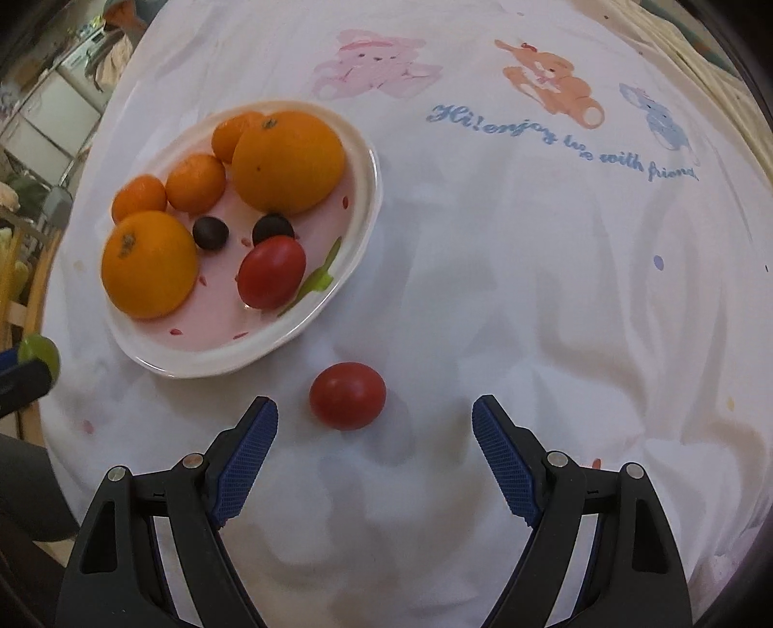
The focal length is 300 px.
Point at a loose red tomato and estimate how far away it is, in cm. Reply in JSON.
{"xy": [348, 395], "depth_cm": 11.8}
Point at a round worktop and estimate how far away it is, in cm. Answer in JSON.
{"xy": [531, 289], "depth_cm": 13.5}
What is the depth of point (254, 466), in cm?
8.8
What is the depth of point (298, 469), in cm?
12.8
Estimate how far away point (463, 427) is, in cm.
12.4
